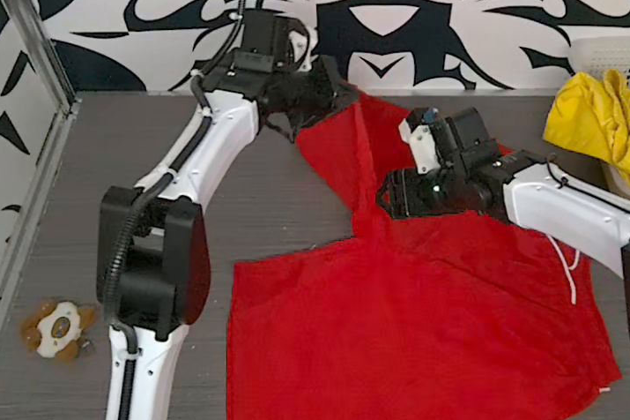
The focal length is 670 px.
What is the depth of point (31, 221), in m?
1.11
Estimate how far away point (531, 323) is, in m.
0.92
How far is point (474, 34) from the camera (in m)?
1.20
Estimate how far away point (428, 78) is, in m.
1.27
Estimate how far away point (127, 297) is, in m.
0.62
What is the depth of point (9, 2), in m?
1.10
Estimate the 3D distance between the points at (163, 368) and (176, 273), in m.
0.10
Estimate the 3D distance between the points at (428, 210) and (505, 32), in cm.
47.1
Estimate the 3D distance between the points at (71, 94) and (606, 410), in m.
1.06
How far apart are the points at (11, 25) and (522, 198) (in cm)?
90.3
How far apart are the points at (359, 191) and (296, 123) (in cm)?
14.2
